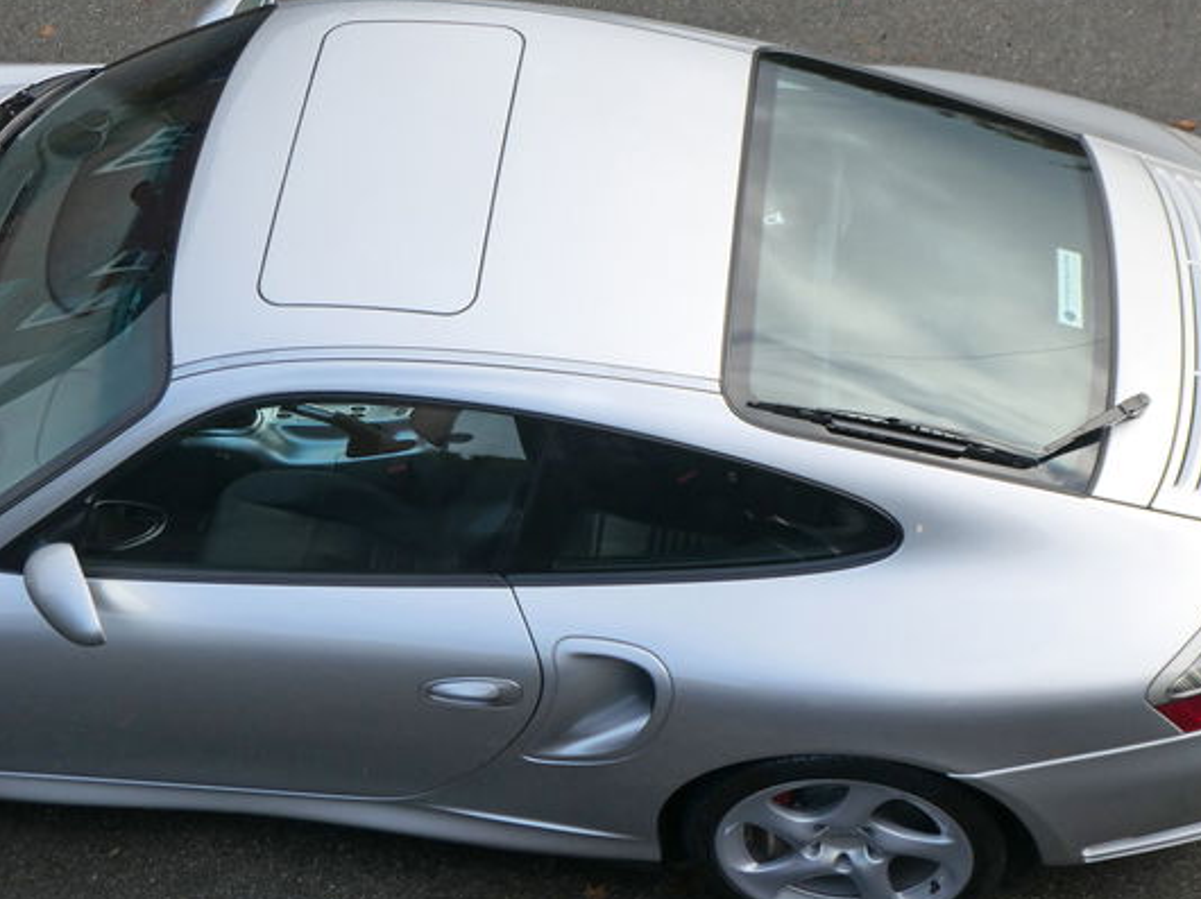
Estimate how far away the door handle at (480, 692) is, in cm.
471.3
